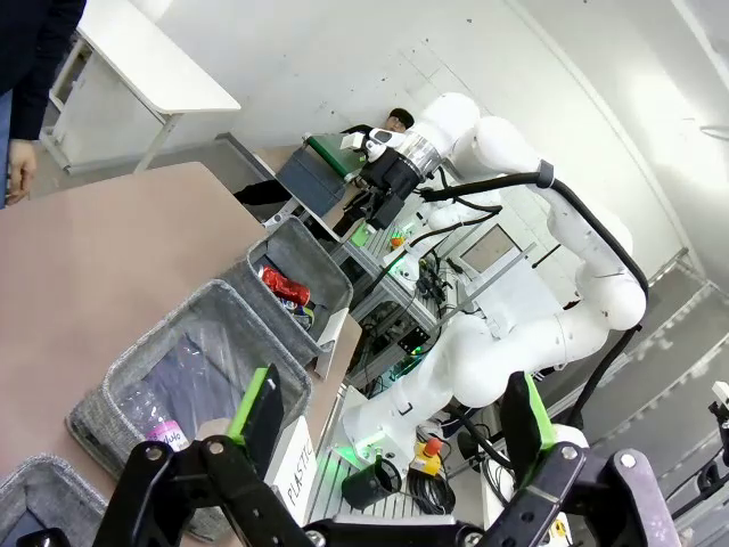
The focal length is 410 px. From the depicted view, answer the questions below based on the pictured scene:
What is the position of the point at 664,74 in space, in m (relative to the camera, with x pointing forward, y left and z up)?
(2.080, -2.095, 1.431)

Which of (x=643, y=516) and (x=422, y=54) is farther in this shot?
(x=422, y=54)

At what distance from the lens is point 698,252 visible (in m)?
2.90

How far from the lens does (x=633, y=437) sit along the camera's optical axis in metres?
2.59

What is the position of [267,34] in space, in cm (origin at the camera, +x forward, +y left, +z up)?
(248.6, 68.2, 171.0)

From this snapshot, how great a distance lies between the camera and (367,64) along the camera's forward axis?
2913 mm

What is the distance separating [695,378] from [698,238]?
1.25 m

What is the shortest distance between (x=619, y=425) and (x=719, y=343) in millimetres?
1100

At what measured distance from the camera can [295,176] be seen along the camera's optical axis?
178.4cm

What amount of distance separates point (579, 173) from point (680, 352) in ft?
5.72

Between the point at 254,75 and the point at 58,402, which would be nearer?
the point at 58,402

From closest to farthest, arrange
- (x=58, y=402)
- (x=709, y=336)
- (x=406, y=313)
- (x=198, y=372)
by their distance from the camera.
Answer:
(x=58, y=402), (x=198, y=372), (x=406, y=313), (x=709, y=336)

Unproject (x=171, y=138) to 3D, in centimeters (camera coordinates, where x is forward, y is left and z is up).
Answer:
(257.4, 135.8, 99.1)

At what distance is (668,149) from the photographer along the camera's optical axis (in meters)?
2.49

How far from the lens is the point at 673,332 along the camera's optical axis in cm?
289.1

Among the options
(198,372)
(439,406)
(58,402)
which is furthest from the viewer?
(439,406)

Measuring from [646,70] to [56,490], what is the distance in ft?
11.18

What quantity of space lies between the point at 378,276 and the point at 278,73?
2134 mm

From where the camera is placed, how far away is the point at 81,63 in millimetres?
1722

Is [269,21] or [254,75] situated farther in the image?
[254,75]

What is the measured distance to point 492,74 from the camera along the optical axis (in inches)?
109.43

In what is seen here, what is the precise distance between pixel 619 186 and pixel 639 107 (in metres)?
0.71

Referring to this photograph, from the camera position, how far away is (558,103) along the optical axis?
108.50 inches
